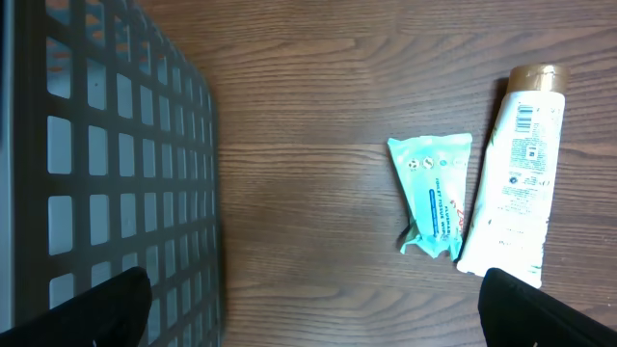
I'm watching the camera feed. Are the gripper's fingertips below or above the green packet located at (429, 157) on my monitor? below
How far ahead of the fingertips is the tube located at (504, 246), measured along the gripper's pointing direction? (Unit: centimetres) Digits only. 17.3
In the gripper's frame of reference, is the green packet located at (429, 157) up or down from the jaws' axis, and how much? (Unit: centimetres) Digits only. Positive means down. 5.1
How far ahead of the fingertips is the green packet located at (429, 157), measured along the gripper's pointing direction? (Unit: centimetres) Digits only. 22.0
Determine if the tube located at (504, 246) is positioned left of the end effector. nope
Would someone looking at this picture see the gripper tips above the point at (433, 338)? yep
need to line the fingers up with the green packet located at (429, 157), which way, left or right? right
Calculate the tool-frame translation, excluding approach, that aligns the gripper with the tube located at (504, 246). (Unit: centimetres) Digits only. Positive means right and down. (19.2, 12.6)
